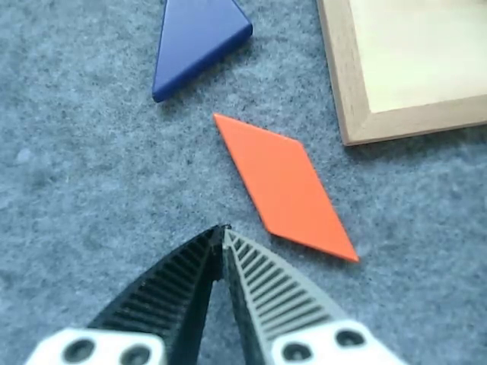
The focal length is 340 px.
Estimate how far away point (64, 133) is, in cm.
13.6
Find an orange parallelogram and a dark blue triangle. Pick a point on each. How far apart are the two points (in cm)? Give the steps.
Orange parallelogram: at (285, 186), depth ≈ 12.3 cm
Dark blue triangle: at (194, 42), depth ≈ 12.7 cm
Offset in the image plane ≈ 6.3 cm
Depth offset = 12.7 - 12.3 = 0.4 cm
Straight-line distance = sqrt(offset in the image plane^2 + depth offset^2) = sqrt(6.3^2 + 0.4^2) = 6.3 cm
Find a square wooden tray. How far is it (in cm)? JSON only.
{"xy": [346, 84], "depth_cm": 12.4}
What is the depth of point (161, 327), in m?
0.081
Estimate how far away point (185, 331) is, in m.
0.084
